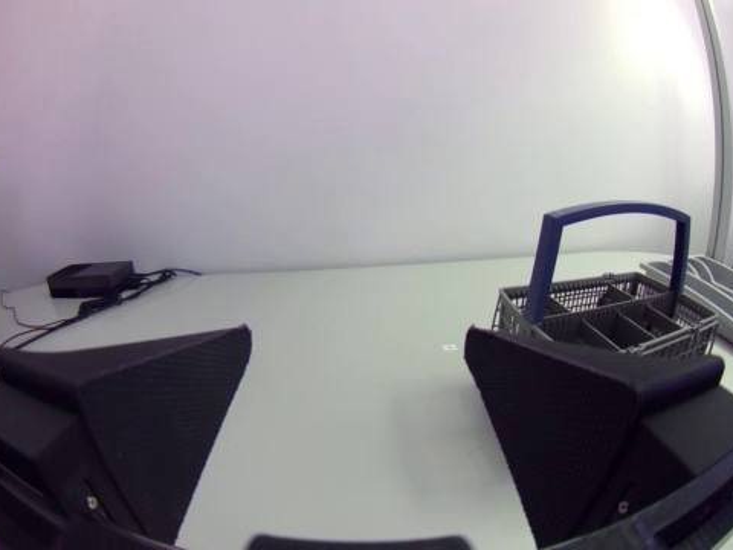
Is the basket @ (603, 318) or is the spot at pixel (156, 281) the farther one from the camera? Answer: The spot at pixel (156, 281), by depth.
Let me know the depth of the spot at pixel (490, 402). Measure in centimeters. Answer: I'd say 8.9 centimeters.
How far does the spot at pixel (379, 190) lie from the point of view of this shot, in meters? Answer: Looks like 0.764 meters.
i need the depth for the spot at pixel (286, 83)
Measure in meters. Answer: Roughly 0.668 meters from the viewpoint.
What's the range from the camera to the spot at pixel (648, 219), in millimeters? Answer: Approximately 844 millimeters.
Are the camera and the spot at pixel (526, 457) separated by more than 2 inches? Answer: Yes
